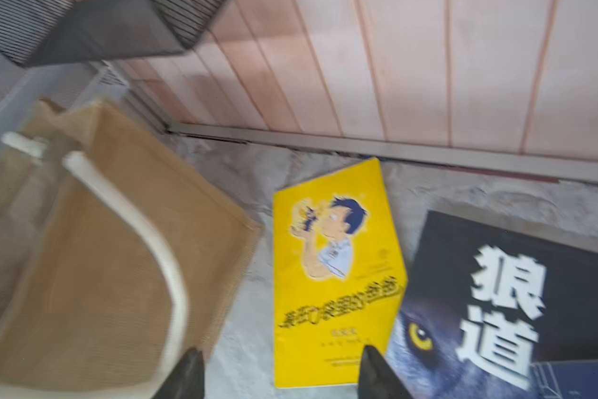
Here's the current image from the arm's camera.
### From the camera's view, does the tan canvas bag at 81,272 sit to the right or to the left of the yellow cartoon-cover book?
Left

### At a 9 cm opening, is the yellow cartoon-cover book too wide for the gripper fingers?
Yes

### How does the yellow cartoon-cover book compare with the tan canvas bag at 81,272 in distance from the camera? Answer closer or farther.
Farther

